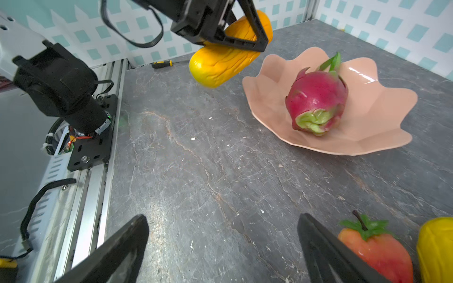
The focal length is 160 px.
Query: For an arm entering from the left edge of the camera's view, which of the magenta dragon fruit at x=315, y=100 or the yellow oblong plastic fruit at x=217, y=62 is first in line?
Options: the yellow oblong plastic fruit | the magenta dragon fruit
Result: the yellow oblong plastic fruit
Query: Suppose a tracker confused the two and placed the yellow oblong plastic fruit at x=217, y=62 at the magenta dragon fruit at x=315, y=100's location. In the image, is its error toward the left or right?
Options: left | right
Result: right
